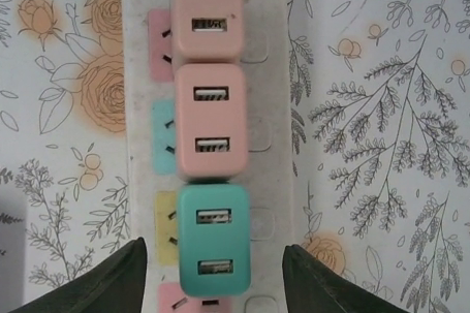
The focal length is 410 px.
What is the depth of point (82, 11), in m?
0.210
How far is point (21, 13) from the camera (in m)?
0.207
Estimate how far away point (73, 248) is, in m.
0.211
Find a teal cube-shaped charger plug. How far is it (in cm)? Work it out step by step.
Pixel: (213, 211)
Endpoints: (212, 184), (215, 295)
Size in pixels = sqrt((215 - 212)^2 + (295 - 184)^2) = 111 px
Real size ≈ 3.9 cm
Depth = focal length * real size / size in pixels = 410 * 3.9 / 111 = 14.4 cm
